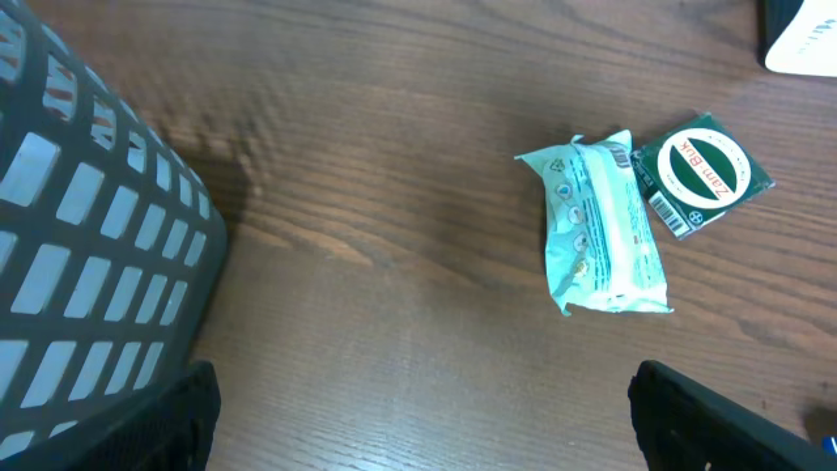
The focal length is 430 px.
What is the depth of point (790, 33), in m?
0.283
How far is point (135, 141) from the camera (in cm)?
19.6
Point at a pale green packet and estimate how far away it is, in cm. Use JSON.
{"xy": [606, 276], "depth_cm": 24.8}
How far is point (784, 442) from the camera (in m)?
0.061
